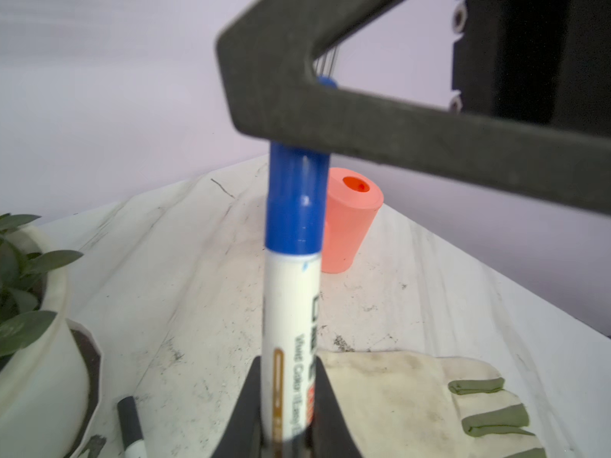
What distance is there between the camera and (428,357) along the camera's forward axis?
331 millimetres

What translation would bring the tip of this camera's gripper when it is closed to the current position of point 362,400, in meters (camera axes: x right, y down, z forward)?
(0.065, 0.116, 0.177)

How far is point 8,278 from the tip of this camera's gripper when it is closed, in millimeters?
147

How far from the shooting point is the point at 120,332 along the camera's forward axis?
0.257 m

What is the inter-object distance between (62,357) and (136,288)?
0.145 metres

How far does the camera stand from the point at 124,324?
0.865ft

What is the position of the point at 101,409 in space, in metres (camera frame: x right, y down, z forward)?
(-0.177, 0.146, 0.211)

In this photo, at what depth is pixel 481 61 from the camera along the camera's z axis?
0.067 metres

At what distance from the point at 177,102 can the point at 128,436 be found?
0.397 m

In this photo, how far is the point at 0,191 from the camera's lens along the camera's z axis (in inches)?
10.78

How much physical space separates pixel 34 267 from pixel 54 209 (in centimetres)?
28.2

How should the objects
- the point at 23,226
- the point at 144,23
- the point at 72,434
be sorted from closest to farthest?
1. the point at 23,226
2. the point at 72,434
3. the point at 144,23

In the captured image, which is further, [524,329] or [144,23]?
[524,329]

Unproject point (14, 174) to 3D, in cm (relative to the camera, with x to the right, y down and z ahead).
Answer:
(-34.3, -6.0, 27.7)

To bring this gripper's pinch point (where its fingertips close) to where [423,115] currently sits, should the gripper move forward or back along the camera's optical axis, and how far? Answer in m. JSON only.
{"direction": "back", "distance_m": 0.053}

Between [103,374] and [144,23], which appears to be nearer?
[103,374]

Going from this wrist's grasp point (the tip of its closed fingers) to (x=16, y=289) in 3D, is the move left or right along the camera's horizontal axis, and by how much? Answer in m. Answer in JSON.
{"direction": "left", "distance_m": 0.134}

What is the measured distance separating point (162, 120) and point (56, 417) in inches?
14.18

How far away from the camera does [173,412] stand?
0.738 ft

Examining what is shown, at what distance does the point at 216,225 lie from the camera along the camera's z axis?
1.323ft

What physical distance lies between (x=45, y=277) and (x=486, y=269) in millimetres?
610

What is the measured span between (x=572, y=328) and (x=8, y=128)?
817mm

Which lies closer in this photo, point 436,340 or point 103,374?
point 103,374

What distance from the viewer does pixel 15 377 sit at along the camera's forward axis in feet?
0.340

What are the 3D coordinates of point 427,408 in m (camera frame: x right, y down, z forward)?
(0.126, 0.177, 0.282)

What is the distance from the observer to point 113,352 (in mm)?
243

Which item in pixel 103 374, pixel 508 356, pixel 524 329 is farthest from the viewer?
pixel 524 329
